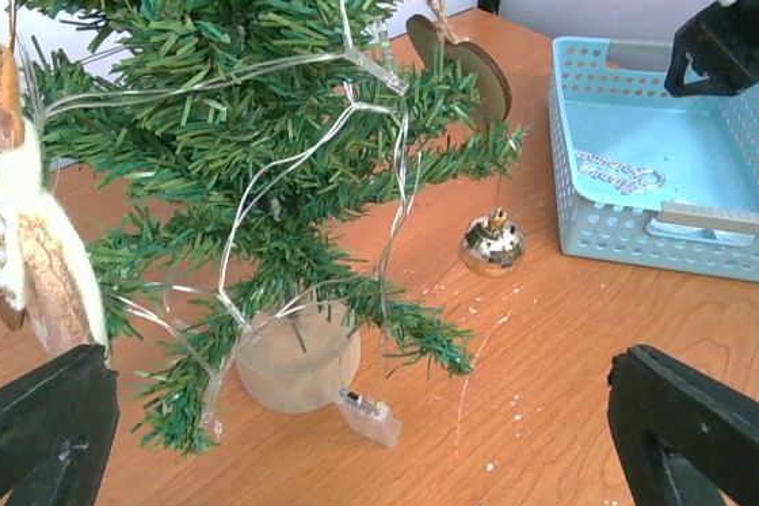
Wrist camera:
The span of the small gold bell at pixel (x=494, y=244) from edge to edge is 0.04m.
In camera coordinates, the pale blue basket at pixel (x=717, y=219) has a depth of 0.40m.
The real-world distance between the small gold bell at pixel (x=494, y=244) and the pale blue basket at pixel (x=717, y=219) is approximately 0.22m.
